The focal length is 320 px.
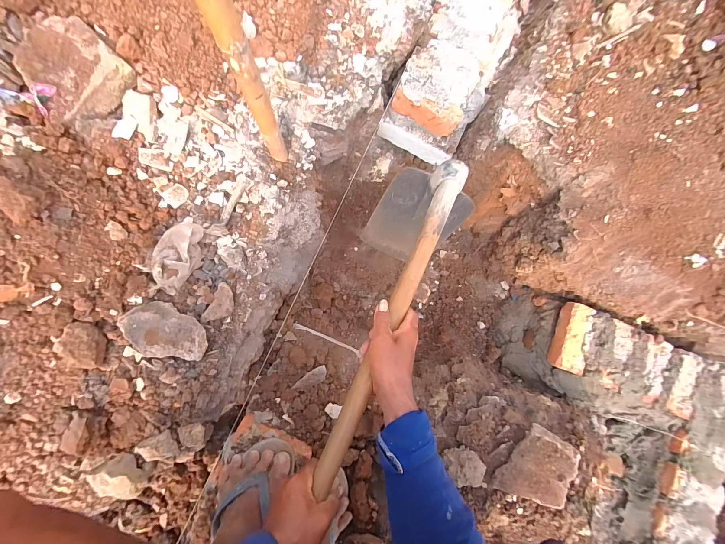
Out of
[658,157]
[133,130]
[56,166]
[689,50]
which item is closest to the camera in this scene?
[56,166]

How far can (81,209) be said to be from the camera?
51.5 centimetres

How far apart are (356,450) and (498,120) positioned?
795mm

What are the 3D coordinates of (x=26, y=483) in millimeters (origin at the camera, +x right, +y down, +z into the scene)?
(-560, 352, 530)

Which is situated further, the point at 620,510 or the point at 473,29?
the point at 620,510

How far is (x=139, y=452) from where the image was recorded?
0.57 metres

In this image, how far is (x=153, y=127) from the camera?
56.4 centimetres

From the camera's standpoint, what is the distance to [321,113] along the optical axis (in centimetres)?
65.4

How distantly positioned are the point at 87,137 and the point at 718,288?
4.289 ft

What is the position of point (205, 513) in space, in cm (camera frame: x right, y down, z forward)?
(-29.8, 45.7, 60.4)

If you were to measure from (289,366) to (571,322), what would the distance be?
0.68 m

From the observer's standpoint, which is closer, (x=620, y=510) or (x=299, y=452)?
(x=299, y=452)

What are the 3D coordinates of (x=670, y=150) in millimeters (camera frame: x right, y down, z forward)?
(644, -255, 666)

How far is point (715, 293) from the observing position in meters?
0.73

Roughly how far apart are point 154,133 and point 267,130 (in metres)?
0.21

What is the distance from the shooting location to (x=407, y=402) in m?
0.42

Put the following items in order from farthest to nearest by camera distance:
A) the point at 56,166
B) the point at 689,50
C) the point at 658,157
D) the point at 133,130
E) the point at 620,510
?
the point at 620,510 > the point at 689,50 > the point at 658,157 > the point at 133,130 > the point at 56,166

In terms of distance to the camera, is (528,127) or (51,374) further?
(528,127)

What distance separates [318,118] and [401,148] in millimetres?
328

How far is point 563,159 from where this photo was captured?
698 millimetres

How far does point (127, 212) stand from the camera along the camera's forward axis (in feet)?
1.82

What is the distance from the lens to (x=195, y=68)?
567mm

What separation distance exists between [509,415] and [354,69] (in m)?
0.77
